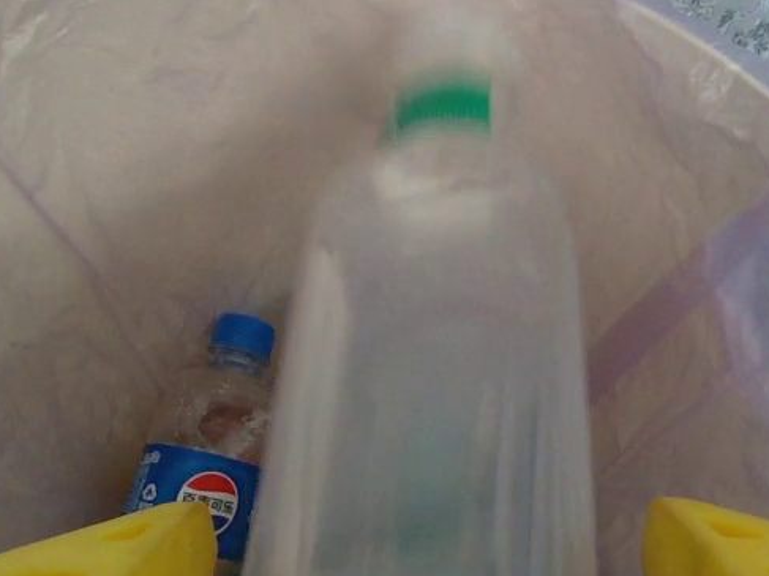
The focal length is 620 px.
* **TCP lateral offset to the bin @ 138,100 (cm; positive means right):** -10
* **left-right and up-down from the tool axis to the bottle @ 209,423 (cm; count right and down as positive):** [-10, 10]
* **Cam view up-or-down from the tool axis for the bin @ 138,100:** up
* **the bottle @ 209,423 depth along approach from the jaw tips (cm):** 16
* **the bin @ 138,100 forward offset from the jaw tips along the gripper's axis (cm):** 15
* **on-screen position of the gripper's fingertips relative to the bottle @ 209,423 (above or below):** below
